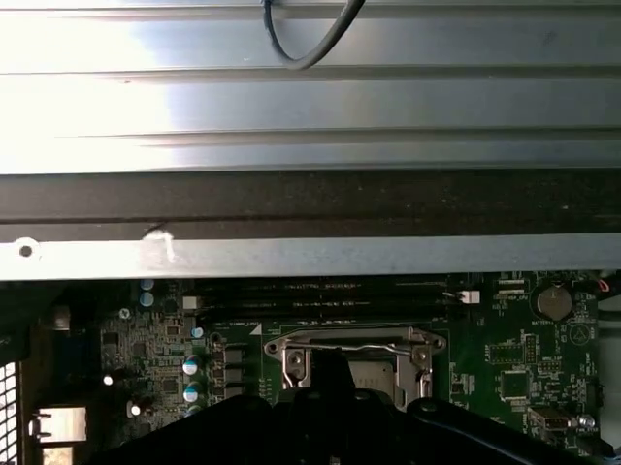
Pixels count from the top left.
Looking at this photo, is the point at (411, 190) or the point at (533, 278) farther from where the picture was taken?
The point at (533, 278)
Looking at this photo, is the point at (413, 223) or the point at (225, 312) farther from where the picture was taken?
The point at (225, 312)
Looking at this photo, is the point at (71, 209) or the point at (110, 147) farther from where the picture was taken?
The point at (110, 147)
